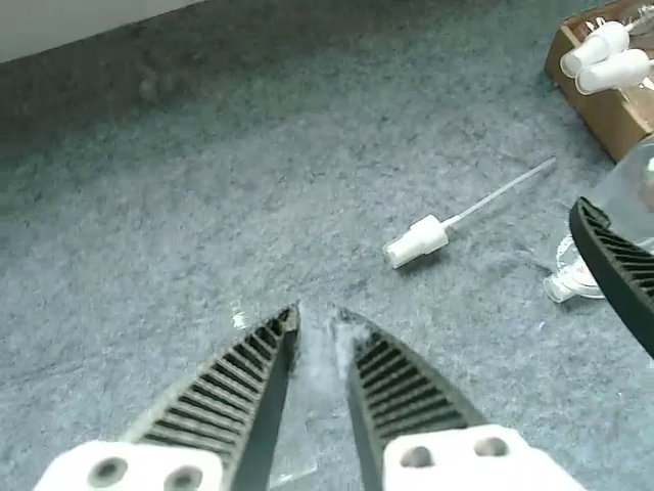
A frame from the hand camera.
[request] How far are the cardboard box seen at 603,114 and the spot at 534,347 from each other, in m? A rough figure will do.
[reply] about 0.18 m
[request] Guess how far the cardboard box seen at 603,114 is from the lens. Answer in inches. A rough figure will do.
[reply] about 13 in
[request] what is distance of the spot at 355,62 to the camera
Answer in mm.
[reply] about 394 mm
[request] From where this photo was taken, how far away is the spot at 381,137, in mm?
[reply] about 365 mm
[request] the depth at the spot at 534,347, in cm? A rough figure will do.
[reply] about 30 cm
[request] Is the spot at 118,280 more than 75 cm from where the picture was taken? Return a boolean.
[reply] false
